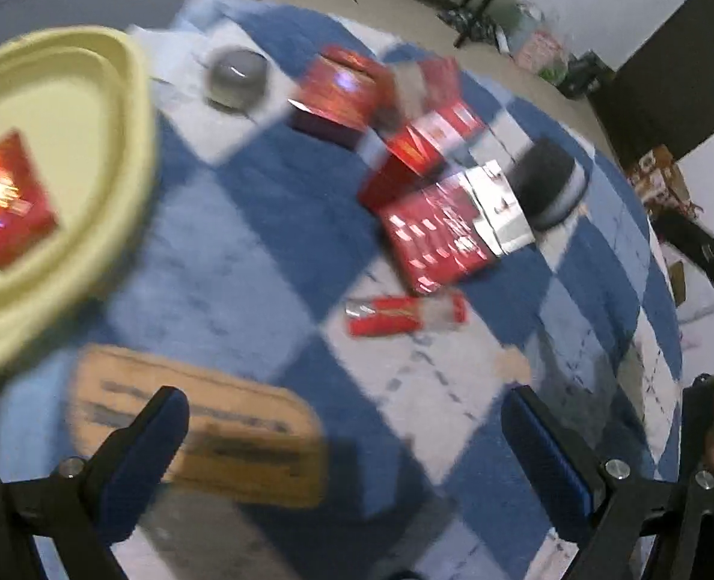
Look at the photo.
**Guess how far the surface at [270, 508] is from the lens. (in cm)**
It's 17.9 cm away.

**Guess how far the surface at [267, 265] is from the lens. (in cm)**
It's 22.8 cm away.

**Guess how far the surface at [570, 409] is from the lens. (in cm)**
It's 29.0 cm away.

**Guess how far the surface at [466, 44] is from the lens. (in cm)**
It's 151.7 cm away.

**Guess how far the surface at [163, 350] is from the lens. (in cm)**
It's 18.7 cm away.

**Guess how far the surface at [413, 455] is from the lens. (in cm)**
It's 22.0 cm away.

